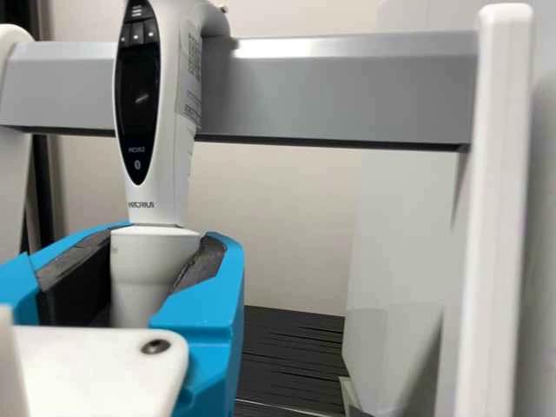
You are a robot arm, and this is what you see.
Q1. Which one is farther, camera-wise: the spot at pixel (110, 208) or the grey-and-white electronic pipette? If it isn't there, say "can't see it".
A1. The spot at pixel (110, 208)

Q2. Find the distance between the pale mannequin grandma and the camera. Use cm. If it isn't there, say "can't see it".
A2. can't see it

